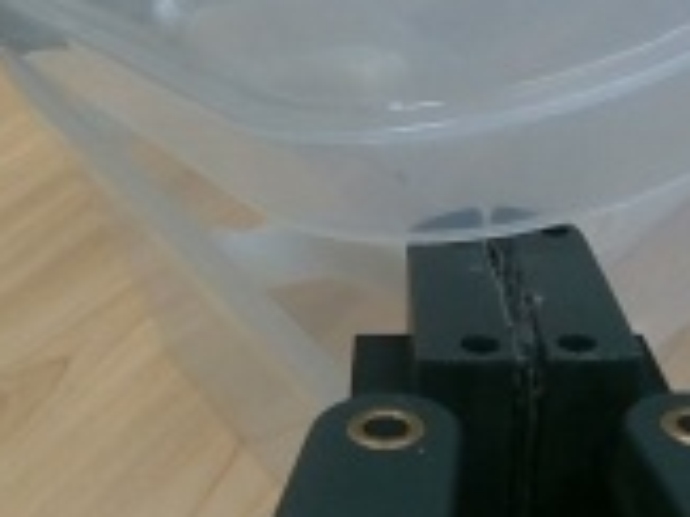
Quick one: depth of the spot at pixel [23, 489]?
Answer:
9.8 inches or so.
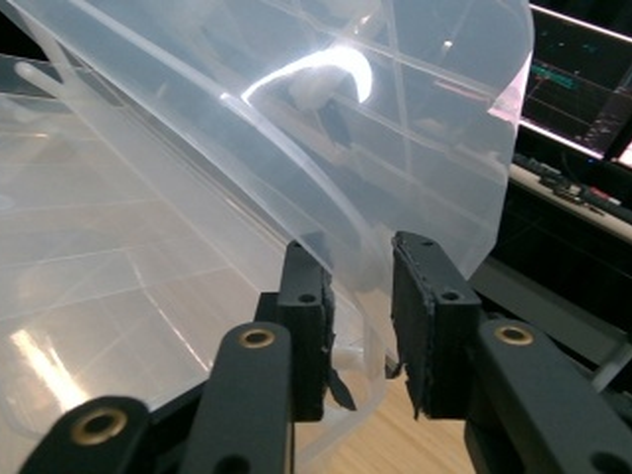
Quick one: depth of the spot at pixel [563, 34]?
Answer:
53.6 inches or so.
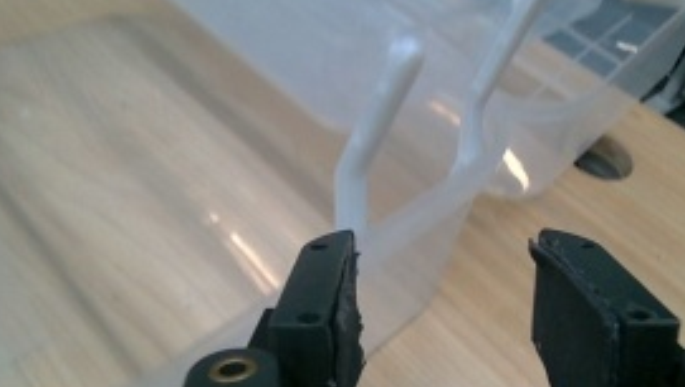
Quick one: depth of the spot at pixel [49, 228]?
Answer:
11.0 inches or so.
